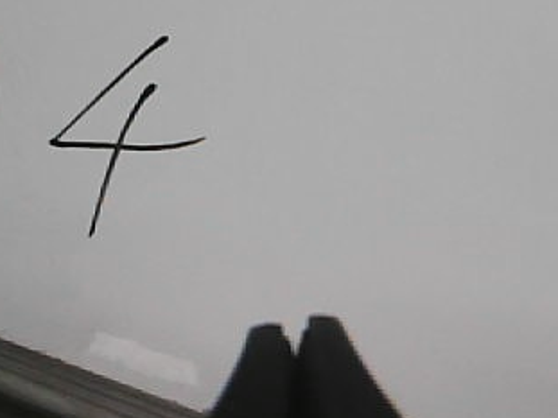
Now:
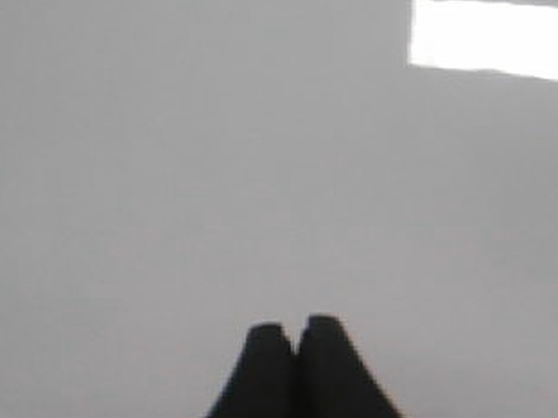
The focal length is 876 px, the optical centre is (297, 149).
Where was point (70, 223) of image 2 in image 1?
[294, 181]
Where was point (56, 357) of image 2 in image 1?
[288, 314]
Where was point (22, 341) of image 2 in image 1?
[254, 297]
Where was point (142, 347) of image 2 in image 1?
[373, 306]
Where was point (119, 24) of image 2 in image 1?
out of view
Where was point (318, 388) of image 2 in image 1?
on the gripper
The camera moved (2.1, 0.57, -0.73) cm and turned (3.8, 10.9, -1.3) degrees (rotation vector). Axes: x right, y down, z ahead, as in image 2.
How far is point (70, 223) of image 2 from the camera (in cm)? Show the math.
In image 1: (294, 181)
Lens distortion: small
Corrected for the turn = (294, 181) rotated by (-3.8, -10.9, 1.3) degrees = (123, 239)
Parallax in x = 123 - 70 = 53 px
Pixels from centre = 123 - 297 = -174 px
Depth = (focal length * move right - pixels from centre * move ahead) / parallax = (876 * 2.1 - (-174) * (-0.73)) / 53 = (1839.6 - 127.02) / 53 = 1712.58 / 53 = 32.3 cm
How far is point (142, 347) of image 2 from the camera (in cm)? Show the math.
In image 1: (373, 306)
Lens distortion: small
Corrected for the turn = (373, 306) rotated by (-3.8, -10.9, 1.3) degrees = (201, 367)
Parallax in x = 201 - 142 = 59 px
Pixels from centre = 201 - 297 = -96 px
Depth = (focal length * move right - pixels from centre * move ahead) / parallax = (876 * 2.1 - (-96) * (-0.73)) / 59 = (1839.6 - 70.08) / 59 = 1769.52 / 59 = 30.0 cm
